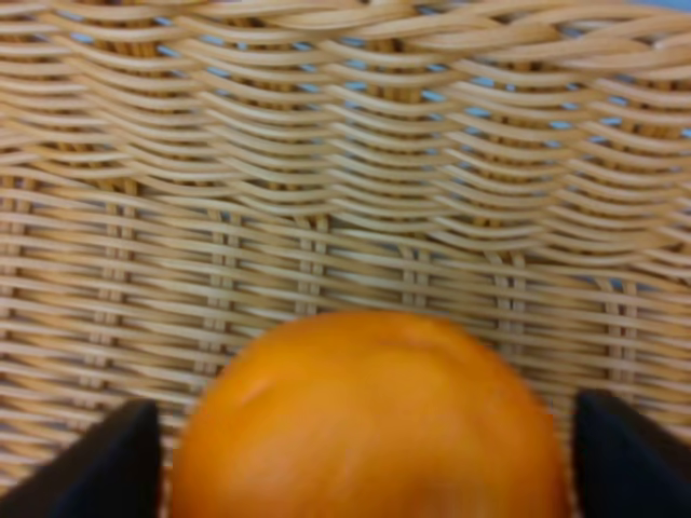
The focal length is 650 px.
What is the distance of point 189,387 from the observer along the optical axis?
0.164m

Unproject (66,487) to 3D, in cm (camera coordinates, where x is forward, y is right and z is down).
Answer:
(9.6, -4.1, 3.3)

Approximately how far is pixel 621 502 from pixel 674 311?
0.222 feet

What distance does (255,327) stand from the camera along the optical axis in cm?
16.5

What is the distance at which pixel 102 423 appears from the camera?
113 mm

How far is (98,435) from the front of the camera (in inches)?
4.29

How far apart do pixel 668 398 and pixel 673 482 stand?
7.3cm

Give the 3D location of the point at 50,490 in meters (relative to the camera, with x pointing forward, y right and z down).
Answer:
(0.093, -0.042, 0.032)

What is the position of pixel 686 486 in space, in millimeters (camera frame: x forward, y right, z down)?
(95, 49, 32)

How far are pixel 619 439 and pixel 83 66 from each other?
129 mm

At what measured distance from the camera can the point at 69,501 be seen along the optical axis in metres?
0.096

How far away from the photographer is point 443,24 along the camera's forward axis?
12.2cm

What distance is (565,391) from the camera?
0.163 m

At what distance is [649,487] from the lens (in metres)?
0.104

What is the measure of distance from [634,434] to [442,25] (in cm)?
7.9

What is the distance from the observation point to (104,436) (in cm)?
10.9
